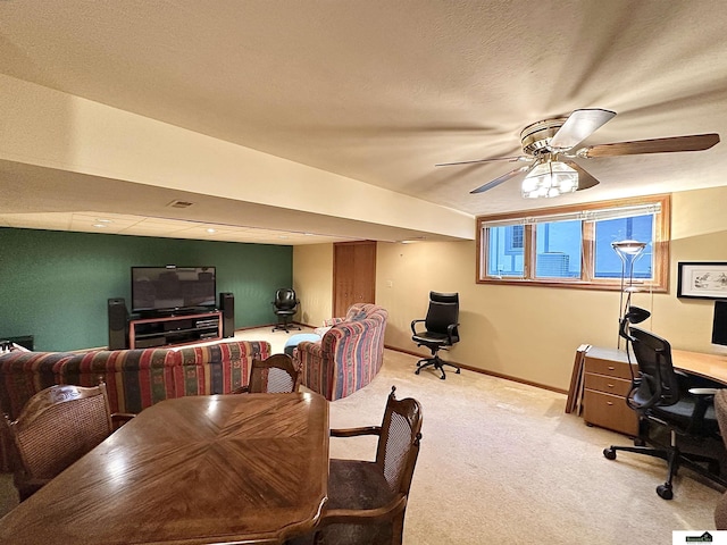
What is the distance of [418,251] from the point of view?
5285 mm

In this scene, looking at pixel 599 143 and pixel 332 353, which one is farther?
pixel 332 353

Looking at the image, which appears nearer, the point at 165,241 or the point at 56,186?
the point at 56,186

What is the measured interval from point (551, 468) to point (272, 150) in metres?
3.11

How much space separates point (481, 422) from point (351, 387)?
4.76ft

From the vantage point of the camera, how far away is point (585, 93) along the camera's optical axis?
138 centimetres

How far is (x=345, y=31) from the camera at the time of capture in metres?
1.03

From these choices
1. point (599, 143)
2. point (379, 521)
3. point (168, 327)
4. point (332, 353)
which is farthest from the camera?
point (168, 327)

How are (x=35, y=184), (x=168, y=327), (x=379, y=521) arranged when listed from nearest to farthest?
(x=379, y=521) < (x=35, y=184) < (x=168, y=327)

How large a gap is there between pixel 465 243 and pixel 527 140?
3000 millimetres

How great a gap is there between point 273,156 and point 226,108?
2.06ft

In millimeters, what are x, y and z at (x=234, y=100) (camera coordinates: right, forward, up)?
(-625, 1463, 834)

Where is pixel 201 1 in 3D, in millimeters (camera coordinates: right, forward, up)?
(-491, 916, 822)

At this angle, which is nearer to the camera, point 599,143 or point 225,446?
point 225,446

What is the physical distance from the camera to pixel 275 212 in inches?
96.2

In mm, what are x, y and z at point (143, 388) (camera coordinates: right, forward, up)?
(-1576, 2164, -835)

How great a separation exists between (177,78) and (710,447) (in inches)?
182

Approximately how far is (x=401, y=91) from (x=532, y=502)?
2.56 meters

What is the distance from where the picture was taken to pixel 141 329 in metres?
5.40

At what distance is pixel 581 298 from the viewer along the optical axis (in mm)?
3586

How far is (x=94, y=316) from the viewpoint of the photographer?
17.5ft

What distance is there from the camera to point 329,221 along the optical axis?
2.93 meters

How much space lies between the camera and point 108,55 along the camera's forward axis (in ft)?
3.76
